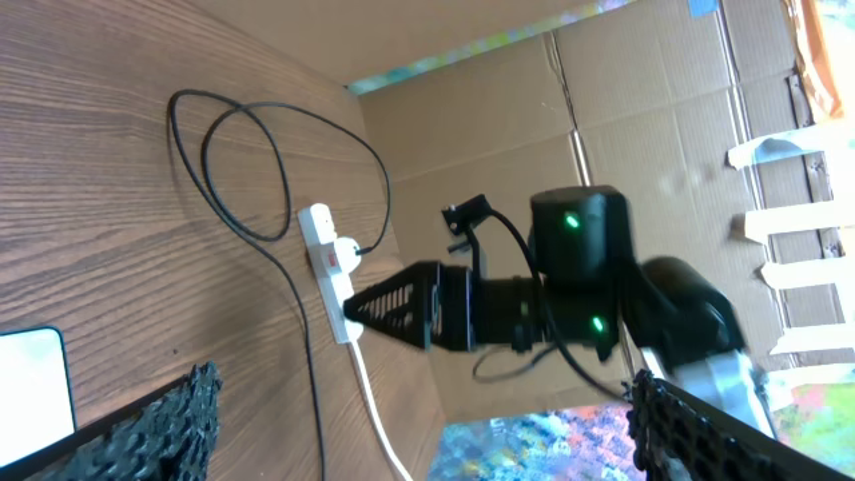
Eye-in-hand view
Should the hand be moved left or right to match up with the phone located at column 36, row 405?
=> left
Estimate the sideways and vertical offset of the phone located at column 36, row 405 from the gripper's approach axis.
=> Left by 23.6 centimeters / down by 13.1 centimeters
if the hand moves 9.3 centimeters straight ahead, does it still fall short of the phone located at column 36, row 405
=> Yes
